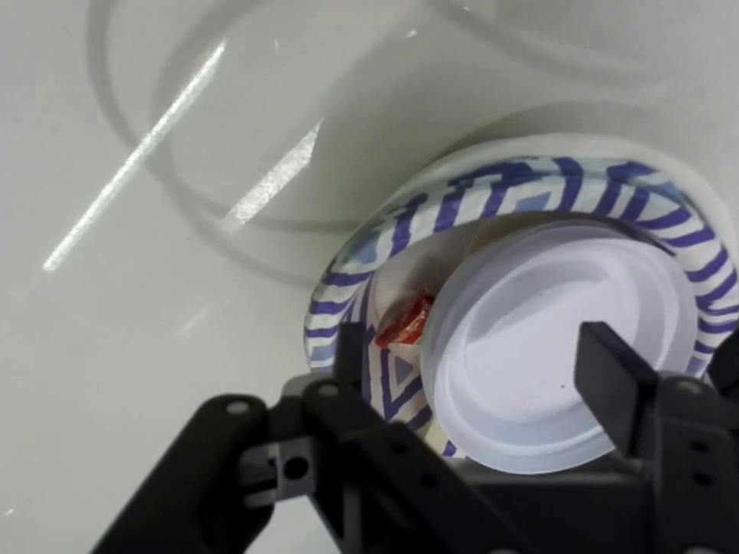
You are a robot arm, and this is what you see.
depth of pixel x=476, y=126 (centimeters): 21.5
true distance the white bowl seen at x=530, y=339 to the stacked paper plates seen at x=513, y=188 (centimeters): 6.9
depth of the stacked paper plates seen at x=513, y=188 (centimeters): 15.4
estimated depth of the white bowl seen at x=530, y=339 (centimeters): 20.2
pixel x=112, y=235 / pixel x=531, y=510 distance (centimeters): 20.6
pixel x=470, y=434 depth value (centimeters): 21.4
